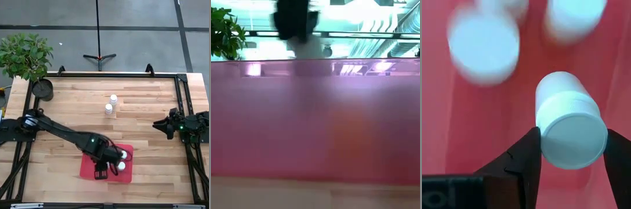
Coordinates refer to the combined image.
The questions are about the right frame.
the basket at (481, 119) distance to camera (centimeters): 21
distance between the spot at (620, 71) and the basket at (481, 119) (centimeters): 17
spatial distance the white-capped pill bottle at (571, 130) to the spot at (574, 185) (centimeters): 17
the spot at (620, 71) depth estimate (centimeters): 21
